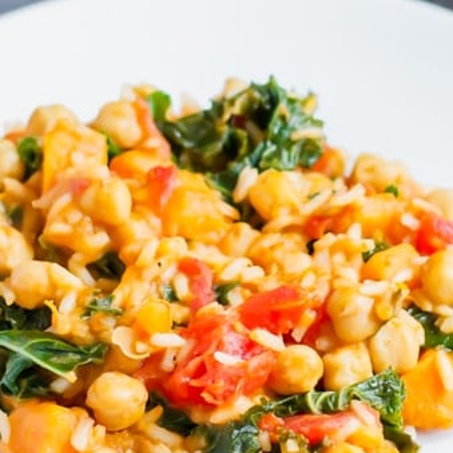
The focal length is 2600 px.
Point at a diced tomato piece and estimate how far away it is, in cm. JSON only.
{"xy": [214, 365], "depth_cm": 45.9}
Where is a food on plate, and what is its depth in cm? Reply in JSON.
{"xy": [214, 314], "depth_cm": 46.7}
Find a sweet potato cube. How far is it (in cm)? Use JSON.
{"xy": [44, 448], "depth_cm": 45.4}
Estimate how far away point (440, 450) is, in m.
0.470
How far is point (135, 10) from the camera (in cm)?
56.0
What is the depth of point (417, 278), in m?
0.484
